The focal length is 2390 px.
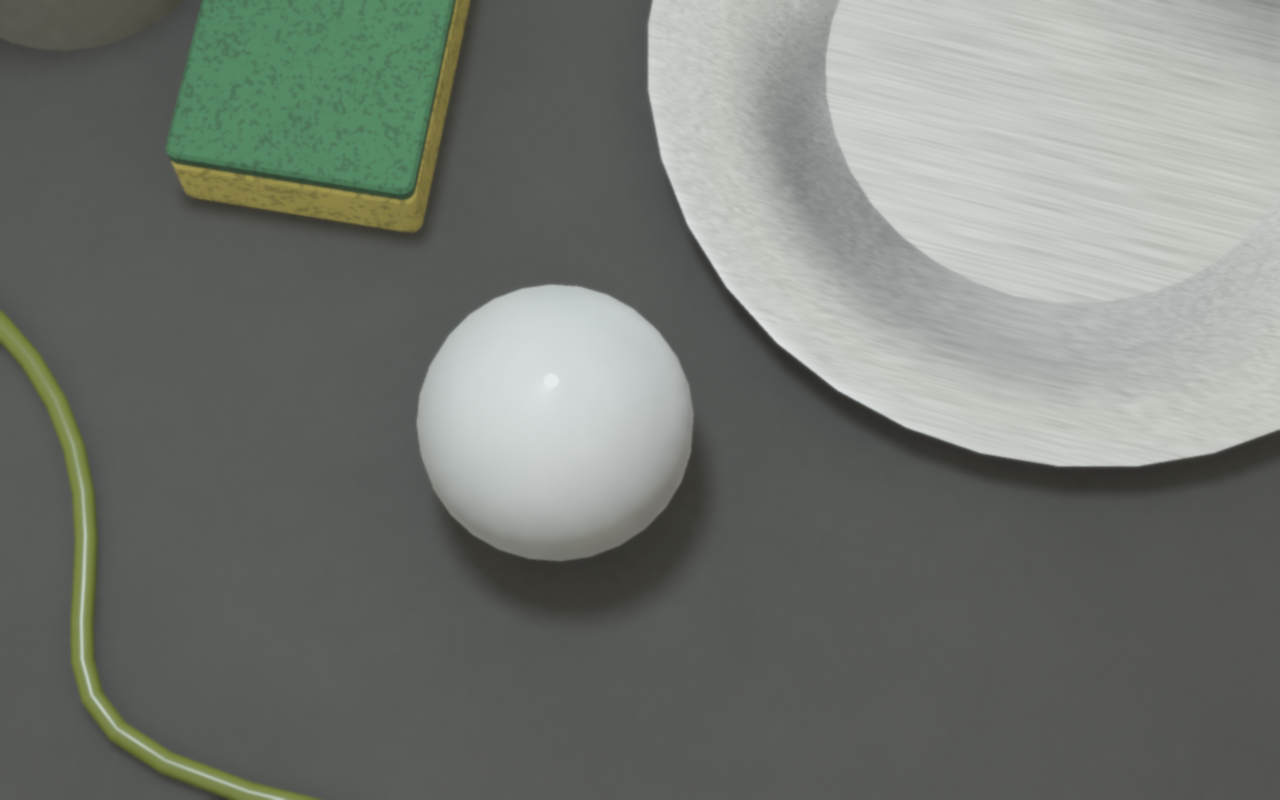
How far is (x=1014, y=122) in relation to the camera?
63.5cm

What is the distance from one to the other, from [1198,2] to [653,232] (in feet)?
0.53

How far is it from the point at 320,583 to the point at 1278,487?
244 millimetres

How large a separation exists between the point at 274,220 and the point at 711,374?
12.2 centimetres

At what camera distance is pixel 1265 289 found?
24.26 inches

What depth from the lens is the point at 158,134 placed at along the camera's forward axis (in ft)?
2.09

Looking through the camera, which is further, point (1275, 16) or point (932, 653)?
point (1275, 16)

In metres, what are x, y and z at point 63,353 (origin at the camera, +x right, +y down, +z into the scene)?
(-0.149, -0.012, 0.619)

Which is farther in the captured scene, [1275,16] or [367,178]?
[1275,16]

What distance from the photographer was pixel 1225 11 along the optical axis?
0.65 metres

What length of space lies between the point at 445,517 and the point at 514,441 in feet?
0.22

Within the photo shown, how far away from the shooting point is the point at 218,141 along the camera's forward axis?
23.85 inches

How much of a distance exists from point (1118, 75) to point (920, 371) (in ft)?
0.34

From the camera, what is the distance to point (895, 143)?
634 millimetres

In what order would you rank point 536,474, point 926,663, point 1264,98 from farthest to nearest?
point 1264,98, point 926,663, point 536,474

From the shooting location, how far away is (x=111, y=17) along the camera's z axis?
634mm

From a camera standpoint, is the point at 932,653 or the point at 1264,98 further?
the point at 1264,98

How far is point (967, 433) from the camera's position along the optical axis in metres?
0.60

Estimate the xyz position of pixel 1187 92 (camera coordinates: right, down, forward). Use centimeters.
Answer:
(14.6, -8.2, 63.8)

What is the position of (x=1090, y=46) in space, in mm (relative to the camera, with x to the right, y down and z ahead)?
(121, -95, 642)

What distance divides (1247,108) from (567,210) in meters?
0.18

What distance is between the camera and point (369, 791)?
586mm

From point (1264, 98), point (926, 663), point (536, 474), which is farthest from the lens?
point (1264, 98)
